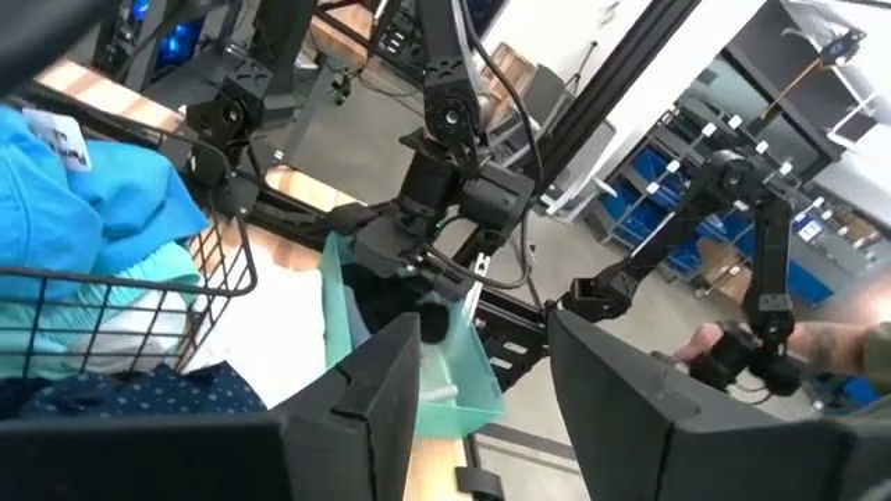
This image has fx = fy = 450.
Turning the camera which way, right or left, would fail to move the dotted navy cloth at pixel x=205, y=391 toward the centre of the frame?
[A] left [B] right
[B] right

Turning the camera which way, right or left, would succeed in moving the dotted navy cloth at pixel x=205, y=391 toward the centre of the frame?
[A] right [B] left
[B] left

